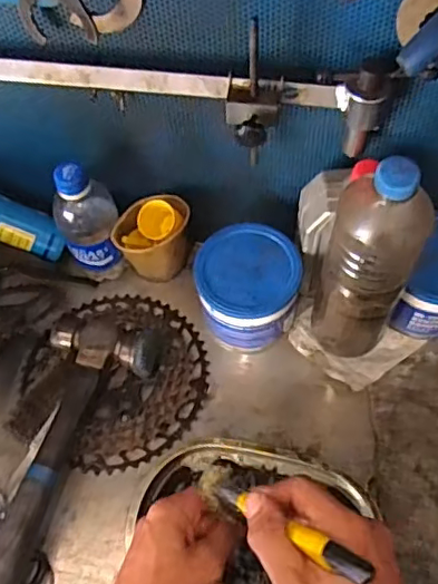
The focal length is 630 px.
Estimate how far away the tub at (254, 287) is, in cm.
65.3
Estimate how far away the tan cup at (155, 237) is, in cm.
69.2
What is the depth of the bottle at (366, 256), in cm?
55.7
